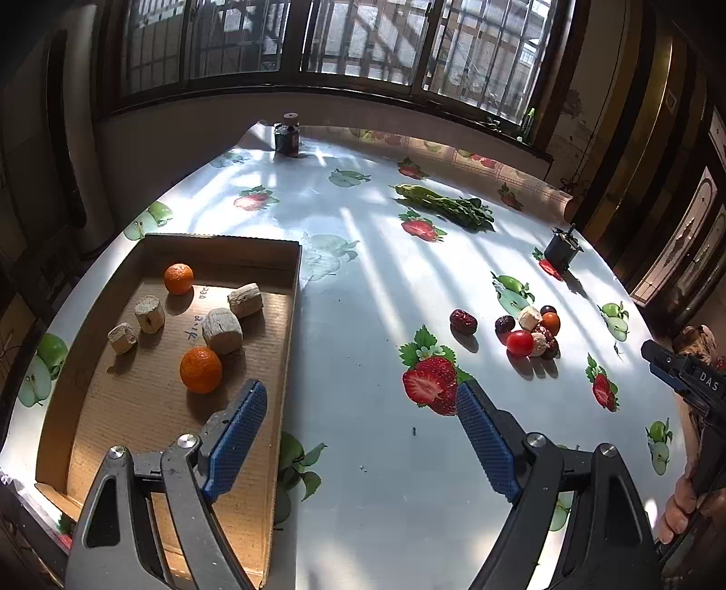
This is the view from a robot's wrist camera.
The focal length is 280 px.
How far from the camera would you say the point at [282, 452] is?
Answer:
17.8 centimetres
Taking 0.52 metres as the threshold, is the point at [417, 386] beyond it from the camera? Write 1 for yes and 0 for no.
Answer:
0
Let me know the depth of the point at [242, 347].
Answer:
22.7 centimetres
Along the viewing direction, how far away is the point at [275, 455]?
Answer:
14.9 centimetres
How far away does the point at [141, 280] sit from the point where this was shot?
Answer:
25.2 centimetres
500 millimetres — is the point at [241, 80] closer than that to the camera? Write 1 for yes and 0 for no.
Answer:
0
